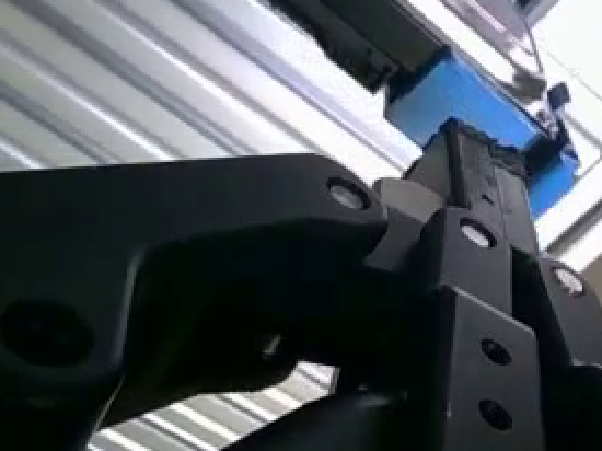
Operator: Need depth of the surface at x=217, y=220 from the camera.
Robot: around 3.9 in
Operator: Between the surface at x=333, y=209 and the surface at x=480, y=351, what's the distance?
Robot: around 1.1 in
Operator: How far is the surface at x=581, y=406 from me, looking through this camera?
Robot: around 3.8 in
